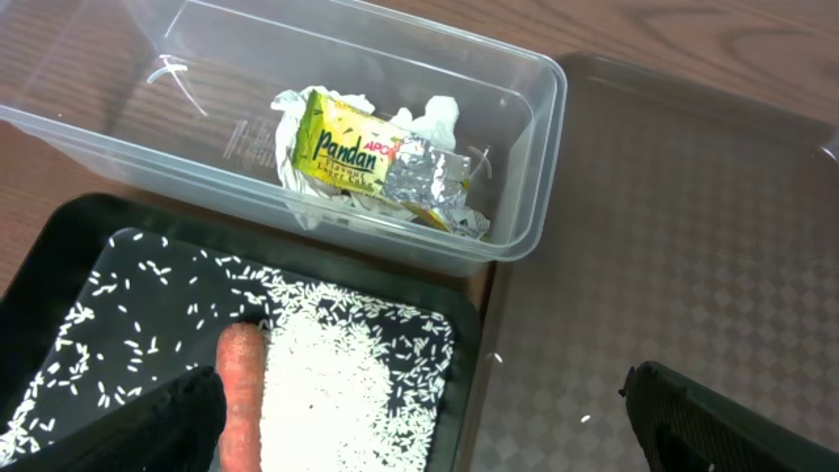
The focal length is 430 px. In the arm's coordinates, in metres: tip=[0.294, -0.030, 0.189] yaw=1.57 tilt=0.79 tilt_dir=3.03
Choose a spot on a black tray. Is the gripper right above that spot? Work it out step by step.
Black tray: at (47, 283)
Where the gripper would land: (385, 384)
Gap right in the image: about -0.209 m
Gap up in the image: about 0.055 m
Image right, in the arm's axes = (cos(yaw), sin(yaw)) = (cos(1.57), sin(1.57)) = (0.001, 1.000)
Image up, in the arm's axes = (-sin(yaw), cos(yaw)) = (-1.000, 0.001)
Move = gap right * image right + gap up * image up = -0.209 * (0.001, 1.000) + 0.055 * (-1.000, 0.001) = (-0.055, -0.209) m
New position = tip + move = (0.294, -0.030) + (-0.055, -0.209) = (0.239, -0.239) m
Distance to move = sqrt((-0.055)^2 + (-0.209)^2) = 0.216 m
Lined up (within 0.02 m)? 0.216 >= 0.02, so no
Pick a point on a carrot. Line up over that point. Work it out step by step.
Carrot: at (240, 353)
Where the gripper would land: (385, 384)
Gap right in the image: about -0.088 m
Gap up in the image: about 0.016 m
Image right, in the arm's axes = (cos(yaw), sin(yaw)) = (cos(1.57), sin(1.57)) = (0.001, 1.000)
Image up, in the arm's axes = (-sin(yaw), cos(yaw)) = (-1.000, 0.001)
Move = gap right * image right + gap up * image up = -0.088 * (0.001, 1.000) + 0.016 * (-1.000, 0.001) = (-0.016, -0.088) m
New position = tip + move = (0.294, -0.030) + (-0.016, -0.088) = (0.278, -0.118) m
Distance to move = sqrt((-0.016)^2 + (-0.088)^2) = 0.089 m
Already lined up (within 0.02 m)? 0.089 >= 0.02, so no
